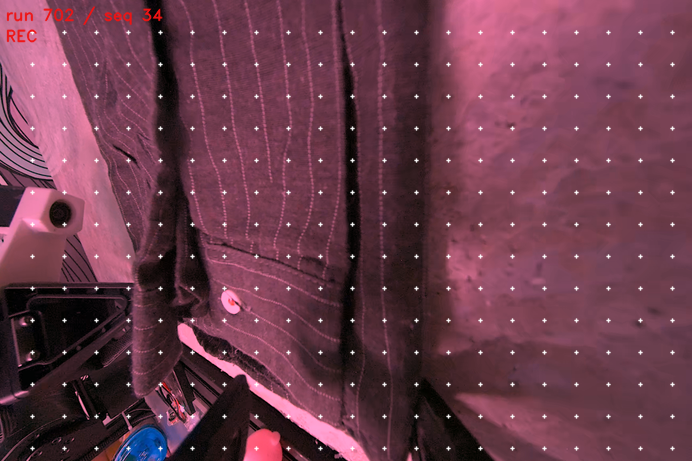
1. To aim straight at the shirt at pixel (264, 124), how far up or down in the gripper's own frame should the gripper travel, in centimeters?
Up by 7.9 cm
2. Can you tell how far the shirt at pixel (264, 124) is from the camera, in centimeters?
7.8 cm
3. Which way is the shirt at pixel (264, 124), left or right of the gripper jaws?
Left
